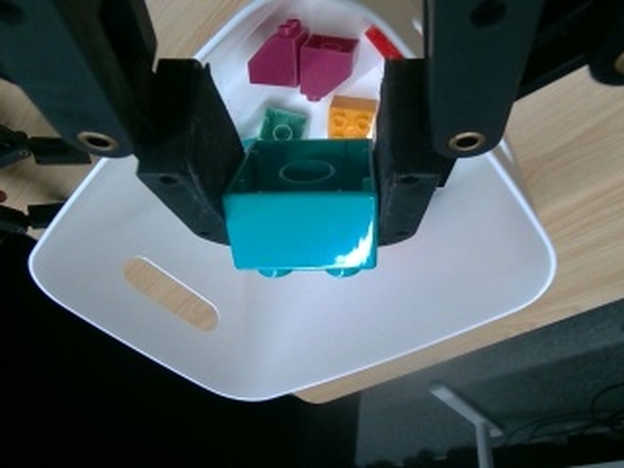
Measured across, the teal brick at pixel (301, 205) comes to 3.2 cm.
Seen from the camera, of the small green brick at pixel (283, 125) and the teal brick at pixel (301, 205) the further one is the small green brick.
